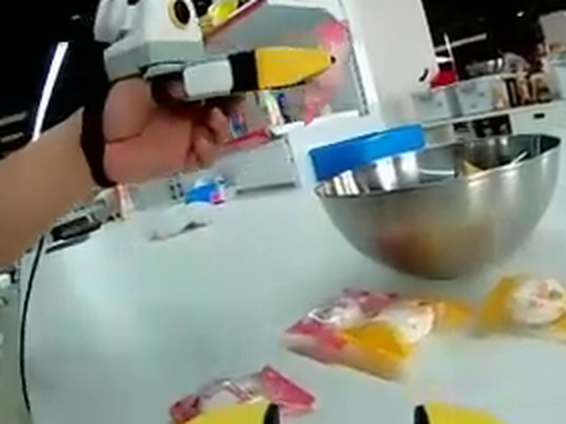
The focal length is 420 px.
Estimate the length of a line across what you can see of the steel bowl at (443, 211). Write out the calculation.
True size ≈ 14.9 cm
Edges: (338, 228), (550, 195)
Apparent size = √((550 - 338)² + (228 - 195)²) = 215 px
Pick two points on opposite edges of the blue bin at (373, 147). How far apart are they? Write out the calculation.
True size ≈ 32.3 cm
Edges: (312, 166), (423, 130)
Apparent size = √((423 - 312)² + (166 - 130)²) = 117 px
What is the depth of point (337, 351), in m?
0.244
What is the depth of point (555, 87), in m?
2.159
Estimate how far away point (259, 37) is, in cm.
131.5
